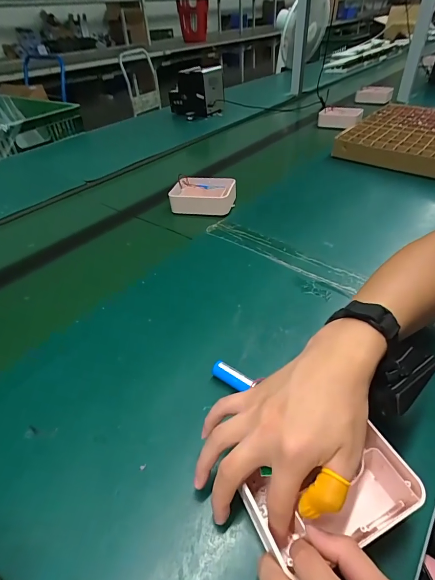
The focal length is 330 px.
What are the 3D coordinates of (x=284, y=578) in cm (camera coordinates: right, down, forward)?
(4.3, 18.7, 21.7)

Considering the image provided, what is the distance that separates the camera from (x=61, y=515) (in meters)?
0.289

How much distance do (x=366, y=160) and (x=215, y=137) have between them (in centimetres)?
52.1

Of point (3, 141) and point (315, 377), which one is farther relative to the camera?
point (3, 141)

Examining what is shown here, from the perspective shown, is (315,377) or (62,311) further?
(62,311)

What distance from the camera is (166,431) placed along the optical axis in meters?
0.342

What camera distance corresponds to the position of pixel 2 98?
141.0cm

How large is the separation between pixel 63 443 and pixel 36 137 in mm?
1454

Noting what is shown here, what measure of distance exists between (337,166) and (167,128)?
686 millimetres

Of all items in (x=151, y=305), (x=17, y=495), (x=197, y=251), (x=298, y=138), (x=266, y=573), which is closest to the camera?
(x=266, y=573)

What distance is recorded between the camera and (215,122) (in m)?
1.213

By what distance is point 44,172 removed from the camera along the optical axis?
1.036m

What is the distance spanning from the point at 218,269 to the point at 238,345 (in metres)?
0.154

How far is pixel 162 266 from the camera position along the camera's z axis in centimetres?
54.3

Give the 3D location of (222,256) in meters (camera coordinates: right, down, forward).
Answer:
(0.008, -0.056, 0.551)

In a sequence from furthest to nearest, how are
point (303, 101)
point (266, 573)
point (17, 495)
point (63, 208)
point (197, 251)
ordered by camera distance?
point (303, 101) → point (63, 208) → point (197, 251) → point (17, 495) → point (266, 573)

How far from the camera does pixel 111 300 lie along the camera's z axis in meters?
0.496

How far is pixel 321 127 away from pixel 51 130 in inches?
36.89

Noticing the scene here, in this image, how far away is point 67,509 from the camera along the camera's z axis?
0.293 metres

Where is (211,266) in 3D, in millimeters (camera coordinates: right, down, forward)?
(-9, -37, 532)

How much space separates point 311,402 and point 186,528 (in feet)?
0.504

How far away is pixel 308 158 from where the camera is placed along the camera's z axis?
0.916 meters
